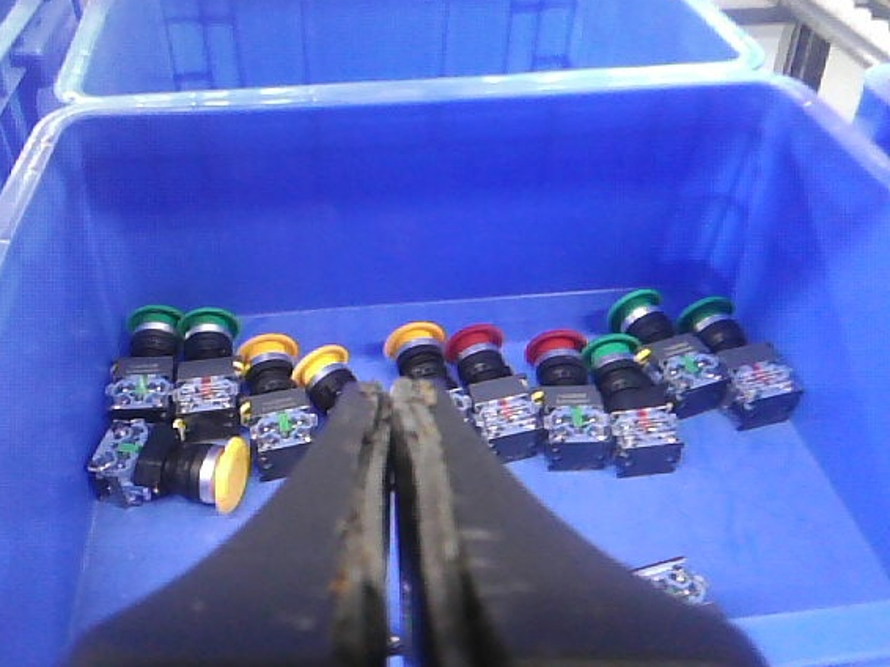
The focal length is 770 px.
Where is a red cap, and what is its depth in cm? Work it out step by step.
Position in the image: (478, 332)
Opposite edges: (446, 349), (501, 330)
Span in pixels = √((501 - 446)² + (349 - 330)²) = 58 px
Real span ≈ 3.6 cm
Distance = focal length × real span / span in pixels = 770 × 3.6 / 58 = 47.8 cm
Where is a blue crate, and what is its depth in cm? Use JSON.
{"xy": [343, 2], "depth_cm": 71.5}
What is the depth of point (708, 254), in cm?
53.2
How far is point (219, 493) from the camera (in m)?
0.396
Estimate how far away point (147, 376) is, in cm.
44.2
